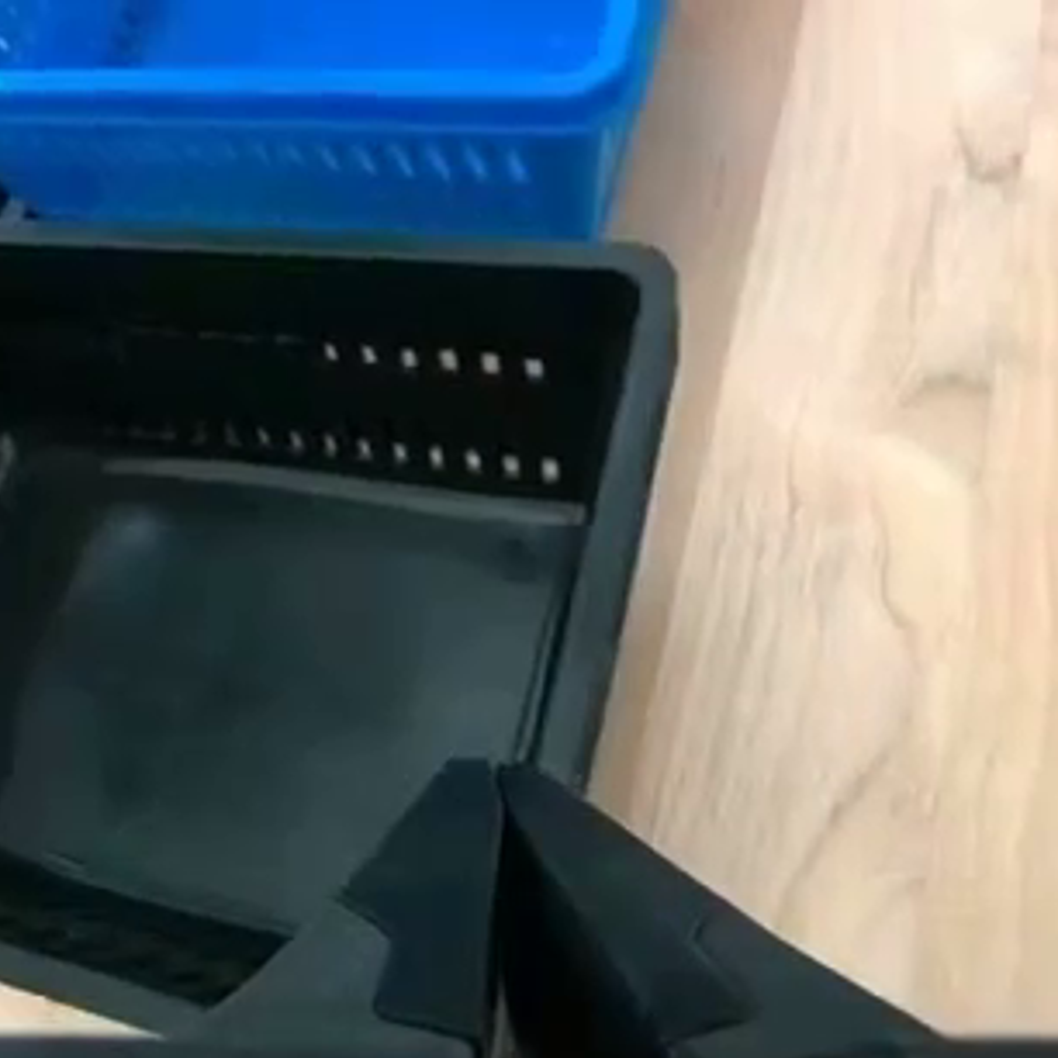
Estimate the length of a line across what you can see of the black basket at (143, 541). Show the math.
Physical span ≈ 11.4 cm
Edge pixels: (13, 978), (167, 237)
Span in pixels = √((167 - 13)² + (978 - 237)²) = 757 px
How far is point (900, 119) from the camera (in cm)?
21.9
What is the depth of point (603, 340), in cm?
16.4
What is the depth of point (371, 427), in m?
0.203
